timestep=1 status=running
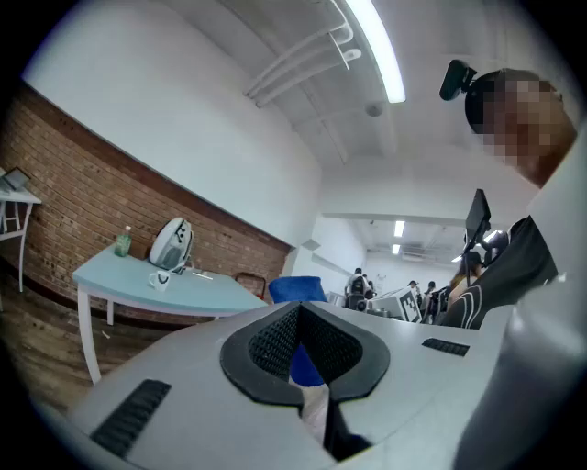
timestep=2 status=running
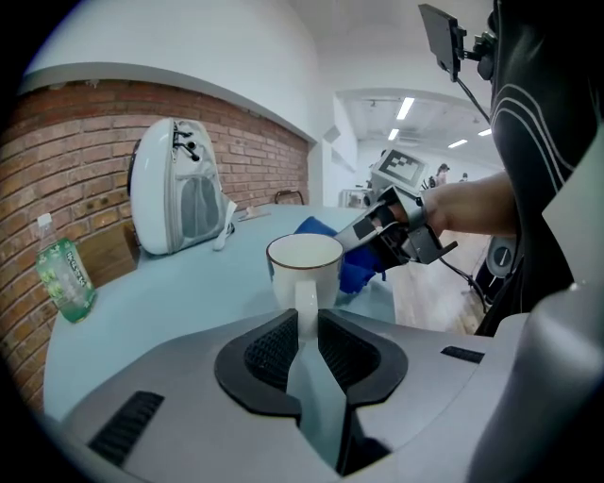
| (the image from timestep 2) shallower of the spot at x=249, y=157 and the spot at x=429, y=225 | The spot at x=429, y=225 |
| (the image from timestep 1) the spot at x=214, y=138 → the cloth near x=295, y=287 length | 1.58 m |
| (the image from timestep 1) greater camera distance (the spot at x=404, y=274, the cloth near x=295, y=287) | The spot at x=404, y=274 |
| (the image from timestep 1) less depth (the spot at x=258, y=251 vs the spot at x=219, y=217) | The spot at x=219, y=217 |
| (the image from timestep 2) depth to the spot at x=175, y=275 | 0.23 m |
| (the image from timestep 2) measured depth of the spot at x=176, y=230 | 0.29 m |
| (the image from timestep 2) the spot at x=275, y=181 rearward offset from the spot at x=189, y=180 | 0.88 m |
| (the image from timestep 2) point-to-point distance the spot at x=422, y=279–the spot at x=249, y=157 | 2.07 m |
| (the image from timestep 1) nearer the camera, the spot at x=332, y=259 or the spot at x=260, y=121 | The spot at x=260, y=121 |
